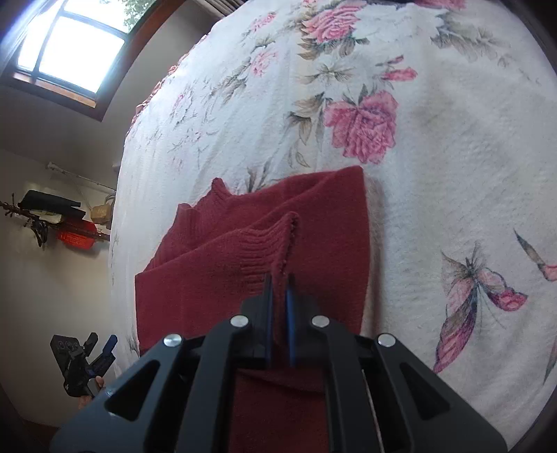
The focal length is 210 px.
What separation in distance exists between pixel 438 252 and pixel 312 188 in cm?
11.0

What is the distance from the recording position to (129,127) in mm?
1466

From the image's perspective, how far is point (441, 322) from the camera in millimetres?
103

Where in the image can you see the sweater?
[195,289]

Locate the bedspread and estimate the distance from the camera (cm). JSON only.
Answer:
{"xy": [435, 174], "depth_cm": 12.3}

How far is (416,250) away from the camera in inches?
5.00

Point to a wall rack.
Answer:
[25,212]

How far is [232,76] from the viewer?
1.278ft

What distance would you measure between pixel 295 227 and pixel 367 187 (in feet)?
0.22

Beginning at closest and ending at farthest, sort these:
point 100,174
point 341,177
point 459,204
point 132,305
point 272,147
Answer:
point 459,204, point 341,177, point 272,147, point 132,305, point 100,174

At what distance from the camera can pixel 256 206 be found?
225 mm

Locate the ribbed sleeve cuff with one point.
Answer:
(268, 243)

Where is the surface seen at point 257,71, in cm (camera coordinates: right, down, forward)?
(-4.2, -29.8, 32.5)

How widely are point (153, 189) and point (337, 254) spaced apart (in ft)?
1.76

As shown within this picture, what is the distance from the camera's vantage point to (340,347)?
0.218ft

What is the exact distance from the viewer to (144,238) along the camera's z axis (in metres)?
0.46

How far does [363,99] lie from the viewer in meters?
0.17

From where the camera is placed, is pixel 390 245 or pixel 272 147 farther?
pixel 272 147

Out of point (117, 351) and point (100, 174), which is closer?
point (117, 351)

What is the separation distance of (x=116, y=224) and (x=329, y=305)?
92.3cm

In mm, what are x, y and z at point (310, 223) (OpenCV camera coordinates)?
(24, -4, 165)
